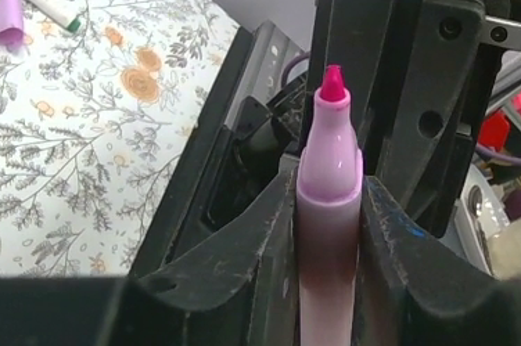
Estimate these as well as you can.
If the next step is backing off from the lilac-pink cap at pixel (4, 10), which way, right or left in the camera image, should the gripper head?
right
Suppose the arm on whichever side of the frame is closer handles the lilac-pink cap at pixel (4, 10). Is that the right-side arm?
no
